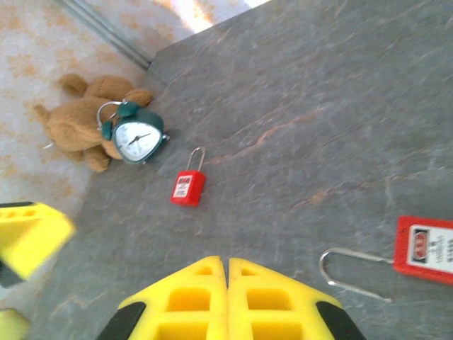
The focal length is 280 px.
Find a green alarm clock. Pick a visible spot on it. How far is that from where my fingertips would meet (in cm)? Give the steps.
Where the fingertips would meet: at (230, 271), depth: about 9.3 cm
Green alarm clock: at (137, 134), depth: about 47.2 cm
Ahead = object depth - fingertip depth = 47.2 - 9.3 = 37.9 cm
Right of the fingertips: about -15.7 cm
Down from the fingertips: about -9.1 cm
Total distance = sqrt(ahead^2 + right^2 + down^2) = sqrt(37.9^2 + (-15.7)^2 + (-9.1)^2) = 42.0 cm
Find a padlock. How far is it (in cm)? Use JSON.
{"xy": [189, 184], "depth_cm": 37.0}
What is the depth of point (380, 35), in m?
0.300
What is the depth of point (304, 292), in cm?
6.8
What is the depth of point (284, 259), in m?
0.262
